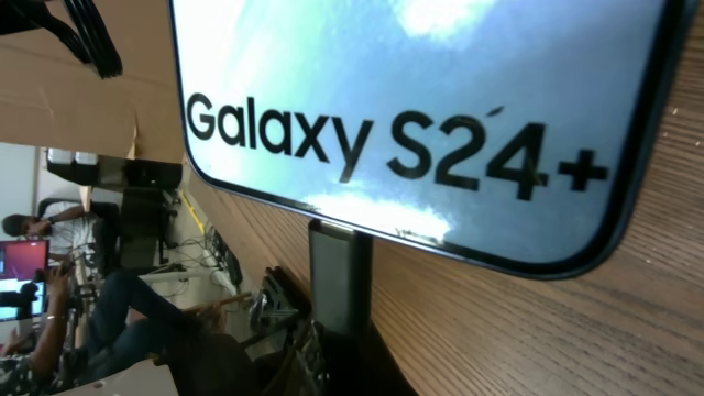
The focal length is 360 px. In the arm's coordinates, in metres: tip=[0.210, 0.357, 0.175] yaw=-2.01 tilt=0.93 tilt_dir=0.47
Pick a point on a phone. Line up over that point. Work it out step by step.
Phone: pixel (438, 122)
Going straight down, the gripper lands at: (565, 270)
Error right in the picture ≈ 0.048 m, ignoring height (the point only appears left of the landing spot because of the viewpoint)
Error up in the picture ≈ 0.040 m
Picture right, in the arm's axes = (cos(yaw), sin(yaw)) = (cos(-2.01), sin(-2.01)) = (-0.425, -0.905)
Picture up, in the arm's axes = (-sin(yaw), cos(yaw)) = (0.905, -0.425)
Move = error right × picture right + error up × picture up = 0.048 × (-0.425, -0.905) + 0.040 × (0.905, -0.425) = (0.016, -0.060) m
Target = tip + move = (0.210, 0.357) + (0.016, -0.060) = (0.226, 0.297) m
Distance to move = √(0.016² + (-0.060)²) = 0.062 m
Lined up already (within 0.02 m)? 0.062 ≥ 0.02, so no
